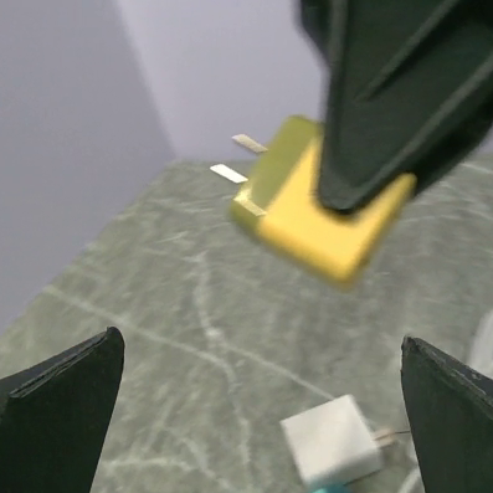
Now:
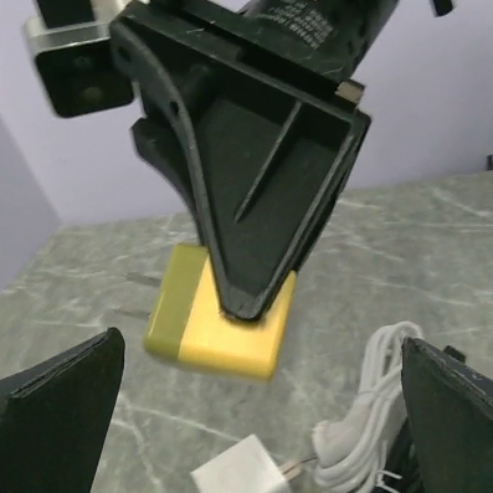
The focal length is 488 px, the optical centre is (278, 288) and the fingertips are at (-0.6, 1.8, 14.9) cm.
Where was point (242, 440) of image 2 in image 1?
[336, 398]
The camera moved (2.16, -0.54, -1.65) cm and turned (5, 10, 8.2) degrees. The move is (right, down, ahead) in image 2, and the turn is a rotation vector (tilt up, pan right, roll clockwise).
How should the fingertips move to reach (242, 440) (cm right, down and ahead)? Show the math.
Match in image 1: (336, 398)
Lens distortion: small
With the camera's turn undone = (336, 398) rotated by (-5, -10, -8.2) degrees = (270, 439)
Parallax in x = 270 − 242 = 28 px
Pixels from centre = 270 − 278 = -8 px
Depth = (focal length × move right − pixels from centre × move ahead) ÷ parallax = (488 × 2.16 − (-8) × (-1.65)) ÷ 28 = (1054.08 − 13.2) ÷ 28 = 1040.88 ÷ 28 = 37.2 cm
Right of the camera = (x − centre x) × depth ÷ focal length = (242 − 278) × 37.2 ÷ 488 = -2.7 cm
Down from the camera = (y − centre y) × depth ÷ focal length = (440 − 288) × 37.2 ÷ 488 = 11.6 cm
From the fingertips = (right, down, depth) − fingertips = (-2.7, 11.6, 37.2) − (-0.6, 1.8, 14.9) = (-2.1, 9.8, 22.3) cm
Is that point where the fingertips would close? no
